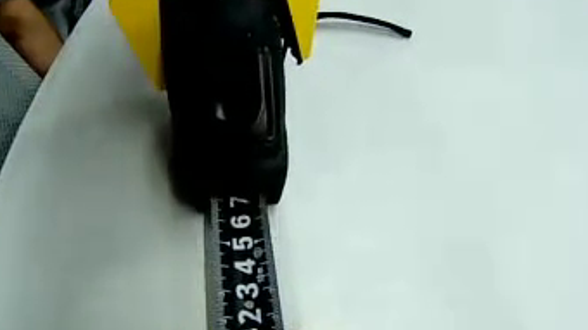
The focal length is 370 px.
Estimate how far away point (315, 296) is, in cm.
13.7
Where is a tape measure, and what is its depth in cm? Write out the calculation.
Location: (244, 304)
Endpoints: (208, 292), (275, 283)
Apparent size = √((275 − 208)² + (292 − 283)²) = 68 px
Physical size ≈ 2.5 cm
Distance = focal length × physical size / apparent size = 370 × 2.5 / 68 = 13.6 cm
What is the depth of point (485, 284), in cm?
13.3
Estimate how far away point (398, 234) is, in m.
0.152
